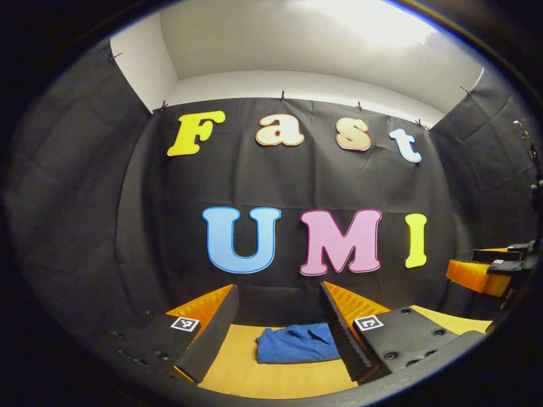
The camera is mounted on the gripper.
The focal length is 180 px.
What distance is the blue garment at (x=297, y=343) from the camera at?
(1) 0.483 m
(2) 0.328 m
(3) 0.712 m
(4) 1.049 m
(1) 0.483 m
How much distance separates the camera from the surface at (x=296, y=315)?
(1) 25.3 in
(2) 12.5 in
(1) 25.3 in
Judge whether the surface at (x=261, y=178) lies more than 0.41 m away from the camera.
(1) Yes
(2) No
(1) Yes
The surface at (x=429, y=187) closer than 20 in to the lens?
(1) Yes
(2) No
(2) No
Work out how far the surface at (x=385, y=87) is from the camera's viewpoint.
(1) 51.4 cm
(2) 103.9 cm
(2) 103.9 cm
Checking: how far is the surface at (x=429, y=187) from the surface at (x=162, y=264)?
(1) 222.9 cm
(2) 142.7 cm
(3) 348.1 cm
(2) 142.7 cm
